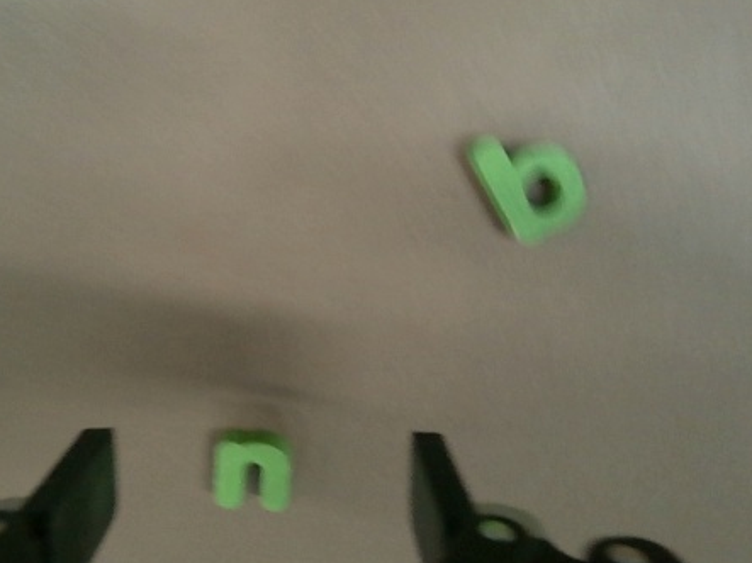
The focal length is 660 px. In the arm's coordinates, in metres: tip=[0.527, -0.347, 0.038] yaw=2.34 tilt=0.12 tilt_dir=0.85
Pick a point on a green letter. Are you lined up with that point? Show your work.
Green letter: at (241, 450)
Where the gripper would land: (268, 404)
Gap right in the picture ≈ -0.008 m
Gap up in the picture ≈ -0.011 m
Picture right, in the arm's axes = (cos(yaw), sin(yaw)) = (cos(2.34), sin(2.34)) = (-0.696, 0.718)
Picture up, in the arm's axes = (-sin(yaw), cos(yaw)) = (-0.718, -0.696)
Move = gap right × picture right + gap up × picture up = -0.008 × (-0.696, 0.718) + (-0.011) × (-0.718, -0.696) = (0.013, 0.002) m
New position = tip + move = (0.527, -0.347) + (0.013, 0.002) = (0.540, -0.345) m
Distance to move = √(0.013² + 0.002²) = 0.013 m
Lined up (within 0.02 m)? 0.013 < 0.02, so yes
